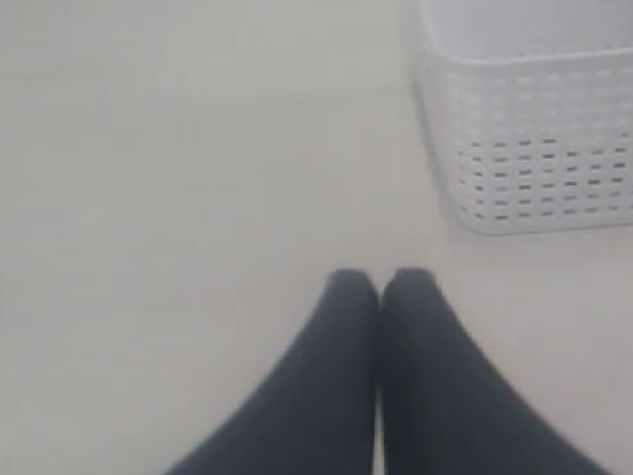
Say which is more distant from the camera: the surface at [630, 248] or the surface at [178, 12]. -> The surface at [178, 12].
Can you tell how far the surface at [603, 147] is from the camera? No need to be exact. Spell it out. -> Thirty-seven centimetres.
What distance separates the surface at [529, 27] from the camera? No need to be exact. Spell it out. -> Forty-nine centimetres.
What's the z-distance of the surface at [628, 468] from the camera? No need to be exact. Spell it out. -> Thirty-two centimetres.
